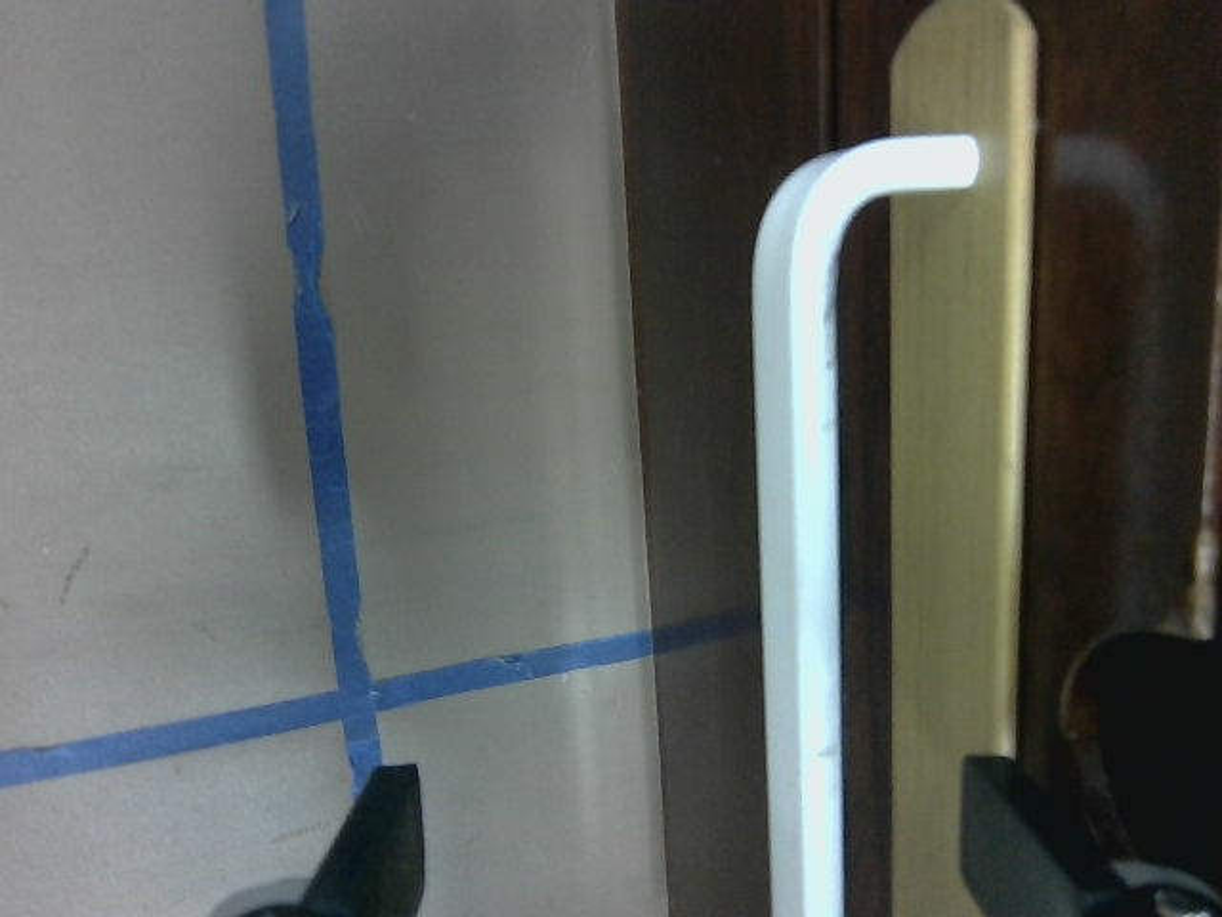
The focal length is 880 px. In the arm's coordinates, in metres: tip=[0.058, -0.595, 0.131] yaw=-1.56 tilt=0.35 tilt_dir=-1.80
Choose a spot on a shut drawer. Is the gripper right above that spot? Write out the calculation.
Shut drawer: pixel (1125, 287)
Going straight down, the gripper lands at: (512, 566)
Gap right in the picture ≈ 0.042 m
Gap up in the picture ≈ 0.088 m
Picture right, in the arm's axes = (cos(yaw), sin(yaw)) = (cos(-1.56), sin(-1.56)) = (0.011, -1.000)
Picture up, in the arm's axes = (-sin(yaw), cos(yaw)) = (1.000, 0.011)
Move = gap right × picture right + gap up × picture up = 0.042 × (0.011, -1.000) + 0.088 × (1.000, 0.011) = (0.088, -0.041) m
New position = tip + move = (0.058, -0.595) + (0.088, -0.041) = (0.146, -0.636) m
Distance to move = √(0.088² + (-0.041)²) = 0.097 m
Lined up (within 0.02 m)? 0.097 ≥ 0.02, so no
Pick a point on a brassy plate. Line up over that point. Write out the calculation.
Brassy plate: pixel (963, 478)
Going straight down, the gripper lands at: (512, 566)
Gap right in the picture ≈ 0.038 m
Gap up in the picture ≈ 0.058 m
Picture right, in the arm's axes = (cos(yaw), sin(yaw)) = (cos(-1.56), sin(-1.56)) = (0.011, -1.000)
Picture up, in the arm's axes = (-sin(yaw), cos(yaw)) = (1.000, 0.011)
Move = gap right × picture right + gap up × picture up = 0.038 × (0.011, -1.000) + 0.058 × (1.000, 0.011) = (0.058, -0.037) m
New position = tip + move = (0.058, -0.595) + (0.058, -0.037) = (0.116, -0.632) m
Distance to move = √(0.058² + (-0.037)²) = 0.069 m
Already lined up (within 0.02 m)? 0.069 ≥ 0.02, so no
